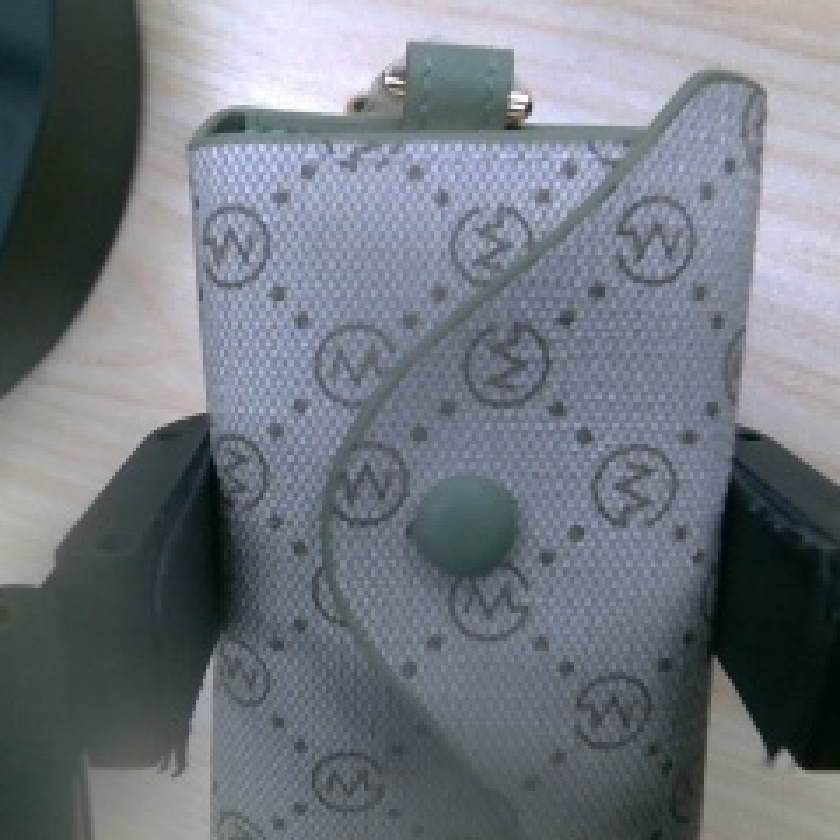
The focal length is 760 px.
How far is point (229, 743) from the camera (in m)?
0.087
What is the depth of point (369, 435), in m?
0.076
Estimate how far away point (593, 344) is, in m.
0.073
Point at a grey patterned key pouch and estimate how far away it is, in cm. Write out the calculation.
Location: (477, 274)
Edge pixels: (215, 442), (729, 442)
Apparent span = 729 - 215 = 514 px
True span ≈ 5.3 cm
Depth = focal length * true span / apparent span = 760 * 5.3 / 514 = 7.8 cm
